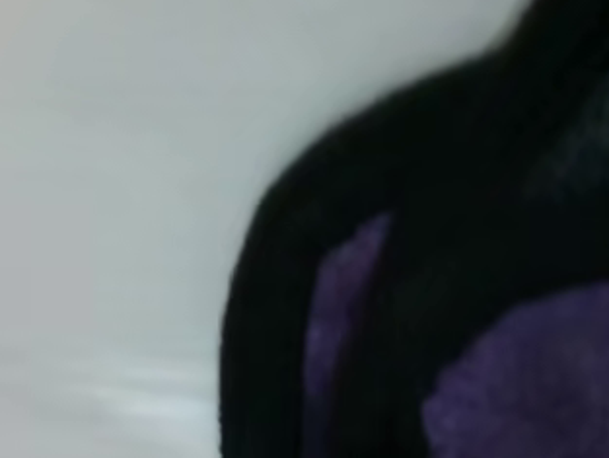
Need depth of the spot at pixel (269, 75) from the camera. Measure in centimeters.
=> 12.4 centimetres
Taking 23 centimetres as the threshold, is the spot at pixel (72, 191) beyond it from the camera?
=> No
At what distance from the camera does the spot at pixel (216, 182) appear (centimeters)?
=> 12.9 centimetres
